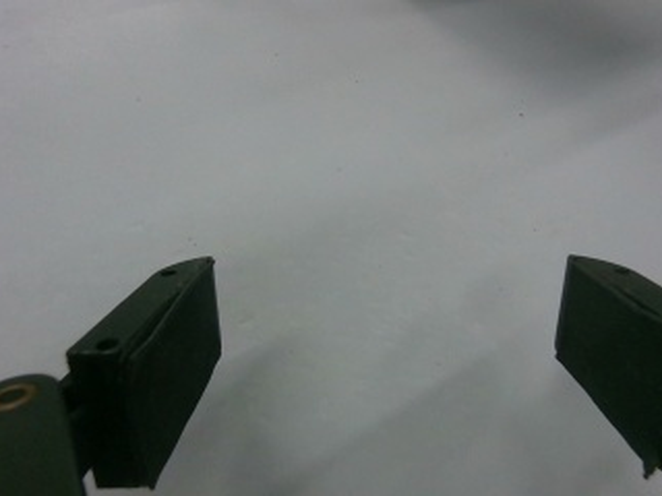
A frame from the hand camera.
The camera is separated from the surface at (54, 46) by 20.3 centimeters.
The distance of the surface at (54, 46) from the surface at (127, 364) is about 19.8 centimeters.
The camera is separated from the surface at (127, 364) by 6.4 centimeters.
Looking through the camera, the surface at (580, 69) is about 20.3 centimeters away.
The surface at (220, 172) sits 15.8 centimeters from the camera.
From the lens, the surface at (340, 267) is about 13.5 centimeters away.
